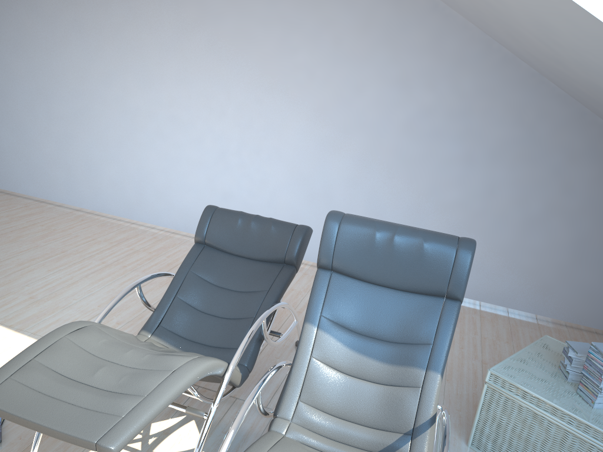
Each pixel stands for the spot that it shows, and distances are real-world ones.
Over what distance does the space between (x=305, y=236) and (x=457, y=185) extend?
197 cm

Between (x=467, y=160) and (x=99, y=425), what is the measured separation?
3747 mm

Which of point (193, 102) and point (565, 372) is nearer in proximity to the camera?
point (565, 372)

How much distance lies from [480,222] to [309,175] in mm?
1638

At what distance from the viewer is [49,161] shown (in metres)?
5.96

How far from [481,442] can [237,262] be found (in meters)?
1.77

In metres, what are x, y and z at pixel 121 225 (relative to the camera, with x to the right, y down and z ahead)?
(-1.97, -0.01, 5.73)

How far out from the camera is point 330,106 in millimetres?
4828

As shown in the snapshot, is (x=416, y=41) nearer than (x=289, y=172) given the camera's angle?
Yes

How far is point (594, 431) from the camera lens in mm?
2455

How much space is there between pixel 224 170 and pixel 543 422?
12.1 ft

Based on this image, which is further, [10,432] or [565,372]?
[565,372]

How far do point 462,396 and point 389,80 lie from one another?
270 centimetres

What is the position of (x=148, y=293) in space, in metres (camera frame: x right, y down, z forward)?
(-1.25, 0.55, 4.25)

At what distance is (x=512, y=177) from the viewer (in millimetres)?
4508

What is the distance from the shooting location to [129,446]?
8.66ft

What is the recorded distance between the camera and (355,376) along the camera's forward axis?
242cm

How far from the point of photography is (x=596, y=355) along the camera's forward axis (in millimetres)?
2584

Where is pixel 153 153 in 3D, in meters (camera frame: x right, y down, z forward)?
(-1.57, -0.77, 5.52)

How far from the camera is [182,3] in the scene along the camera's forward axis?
5.00 meters

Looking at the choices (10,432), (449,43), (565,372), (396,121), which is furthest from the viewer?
(396,121)

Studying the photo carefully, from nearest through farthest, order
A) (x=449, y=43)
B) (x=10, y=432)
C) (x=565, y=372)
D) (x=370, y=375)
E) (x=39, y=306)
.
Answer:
(x=370, y=375), (x=10, y=432), (x=565, y=372), (x=39, y=306), (x=449, y=43)

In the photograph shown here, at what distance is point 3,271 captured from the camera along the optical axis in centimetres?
431
